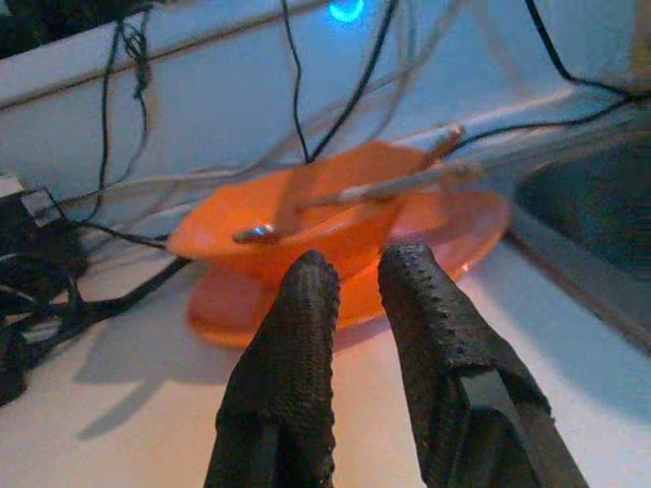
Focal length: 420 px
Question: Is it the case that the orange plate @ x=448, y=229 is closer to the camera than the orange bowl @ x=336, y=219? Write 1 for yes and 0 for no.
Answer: 0

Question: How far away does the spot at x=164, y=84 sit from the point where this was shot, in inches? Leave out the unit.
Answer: 16.7

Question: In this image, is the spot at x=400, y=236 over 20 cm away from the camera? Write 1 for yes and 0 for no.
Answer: 1

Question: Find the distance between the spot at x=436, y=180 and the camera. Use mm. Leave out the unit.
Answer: 166

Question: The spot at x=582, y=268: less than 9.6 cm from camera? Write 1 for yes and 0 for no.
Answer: 0

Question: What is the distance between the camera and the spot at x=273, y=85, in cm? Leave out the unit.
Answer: 42.4

